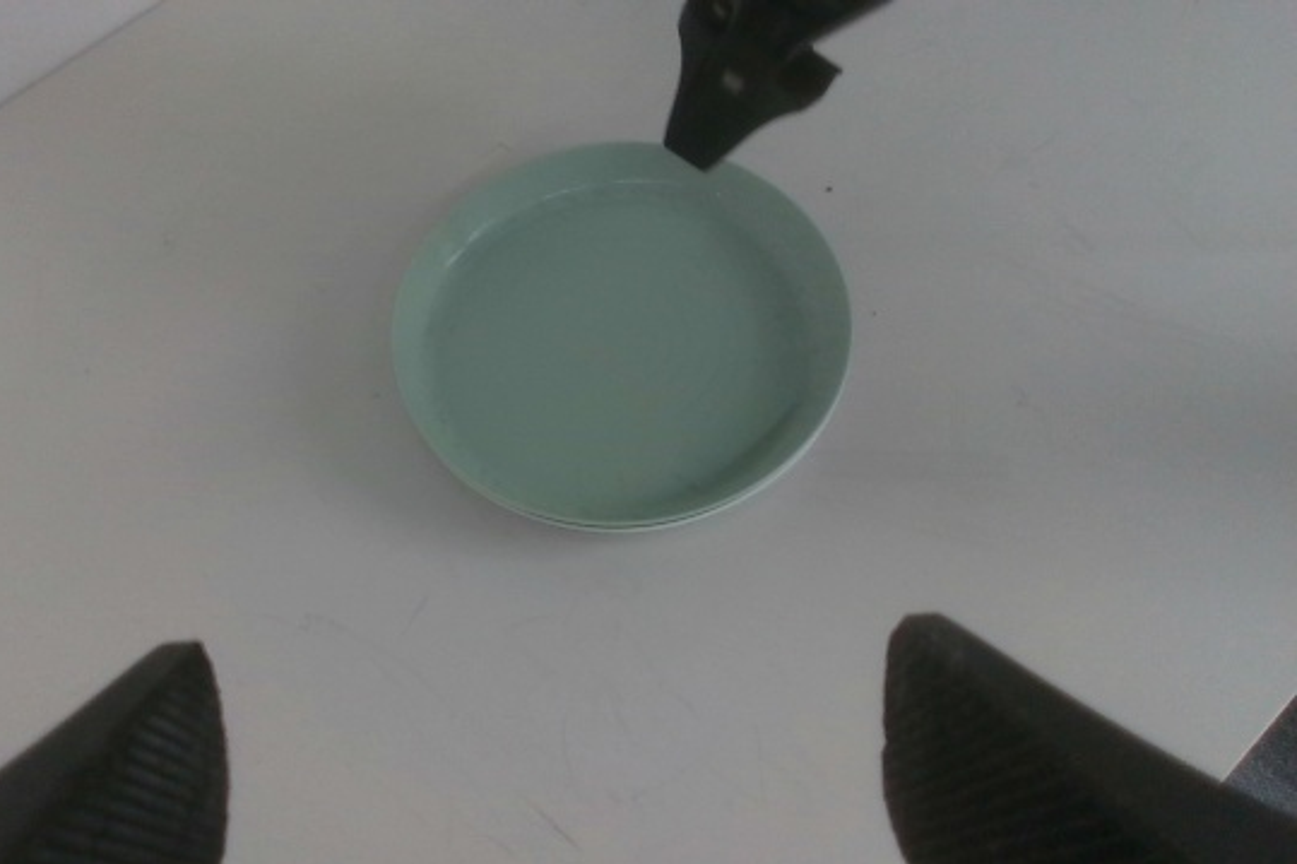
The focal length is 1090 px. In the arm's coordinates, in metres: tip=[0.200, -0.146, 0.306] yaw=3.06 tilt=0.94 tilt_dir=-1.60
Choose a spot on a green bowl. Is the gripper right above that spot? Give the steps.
Green bowl: pixel (622, 338)
Going straight down, the gripper lands: below the image
Error right in the image ≈ 0.016 m
Error up in the image ≈ 0.246 m
Image right, in the arm's axes = (cos(yaw), sin(yaw)) = (cos(3.06), sin(3.06)) = (-0.997, 0.082)
Image up, in the arm's axes = (-sin(yaw), cos(yaw)) = (-0.082, -0.997)
Move = error right × image right + error up × image up = 0.016 × (-0.997, 0.082) + 0.246 × (-0.082, -0.997) = (-0.036, -0.244) m
Goal = tip + move = (0.200, -0.146) + (-0.036, -0.244) = (0.164, -0.390) m
Length of the move = √((-0.036)² + (-0.244)²) = 0.247 m
Lined up (within 0.02 m)? 0.247 ≥ 0.02, so no
